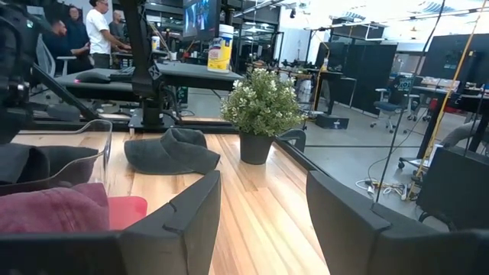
[request] What is the length of the dark cloth at column 172, row 155 at its widest or tallest, whichever is longer in millimetres? Leave out the unit.
[reply] 178
[request] For this image, determine the depth of the dark cloth at column 172, row 155. (in millimetres) Leave out the unit.
[reply] 523
